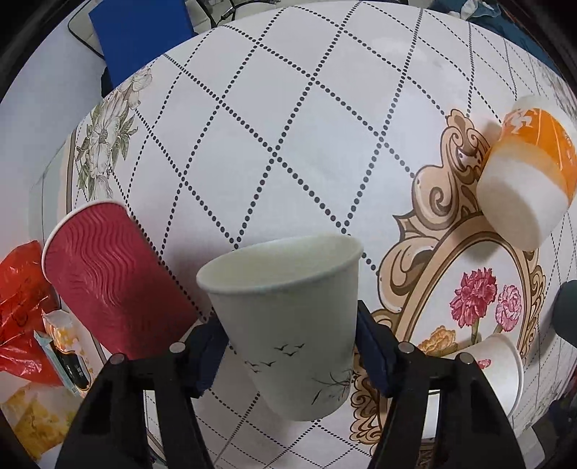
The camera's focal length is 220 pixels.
Estimate how far the table near (289,108) lies from pixel (258,307) in the physical scene.
Answer: 13.6cm
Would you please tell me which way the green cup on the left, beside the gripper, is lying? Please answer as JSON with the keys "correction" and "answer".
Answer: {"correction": "The cup on the left is red, not green.", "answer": "It is tipped over on its side, with its base toward the upper left."}
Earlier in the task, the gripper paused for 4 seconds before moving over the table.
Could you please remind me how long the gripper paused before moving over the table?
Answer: 4 seconds
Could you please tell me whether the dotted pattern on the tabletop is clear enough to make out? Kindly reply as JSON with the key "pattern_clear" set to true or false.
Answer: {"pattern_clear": true}
Please identify which of the table near (289,108) and pixel (148,162) is nearest the camera.
Answer: the table near (289,108)
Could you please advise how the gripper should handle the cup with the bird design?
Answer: Grip gently to avoid crushing it.
